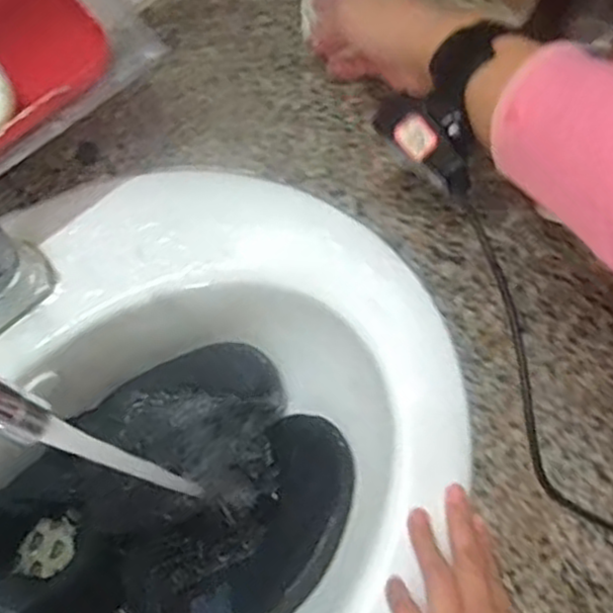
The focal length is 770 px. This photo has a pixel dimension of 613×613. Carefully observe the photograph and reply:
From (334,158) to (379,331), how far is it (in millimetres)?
141

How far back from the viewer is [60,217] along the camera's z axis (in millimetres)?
573

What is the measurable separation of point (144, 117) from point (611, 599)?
19.13 inches

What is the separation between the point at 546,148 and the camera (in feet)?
1.26

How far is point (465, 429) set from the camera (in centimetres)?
55.3

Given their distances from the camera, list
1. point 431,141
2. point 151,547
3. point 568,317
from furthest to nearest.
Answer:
point 568,317 → point 151,547 → point 431,141

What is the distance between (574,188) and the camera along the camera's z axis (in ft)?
1.23

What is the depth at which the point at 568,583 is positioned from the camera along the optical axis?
0.54 metres

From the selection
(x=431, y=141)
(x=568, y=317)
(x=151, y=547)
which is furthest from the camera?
(x=568, y=317)

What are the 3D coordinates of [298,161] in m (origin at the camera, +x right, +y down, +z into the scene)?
(-0.006, -0.113, 0.594)

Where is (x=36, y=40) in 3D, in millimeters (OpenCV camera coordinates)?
(-170, -168, 469)

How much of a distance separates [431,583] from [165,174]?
33.6 cm

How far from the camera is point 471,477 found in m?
0.55

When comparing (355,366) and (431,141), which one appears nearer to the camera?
(431,141)

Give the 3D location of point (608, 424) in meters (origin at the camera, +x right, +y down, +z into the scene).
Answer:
(0.214, 0.083, 0.559)

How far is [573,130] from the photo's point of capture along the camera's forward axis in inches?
14.53

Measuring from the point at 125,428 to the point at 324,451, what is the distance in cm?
15.7

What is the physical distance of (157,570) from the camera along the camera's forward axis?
0.51 m

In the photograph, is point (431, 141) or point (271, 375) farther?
point (271, 375)

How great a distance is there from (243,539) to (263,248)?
0.21 metres

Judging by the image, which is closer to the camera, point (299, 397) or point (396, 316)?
point (396, 316)

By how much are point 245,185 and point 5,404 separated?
0.951ft

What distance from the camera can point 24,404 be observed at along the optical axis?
336 millimetres
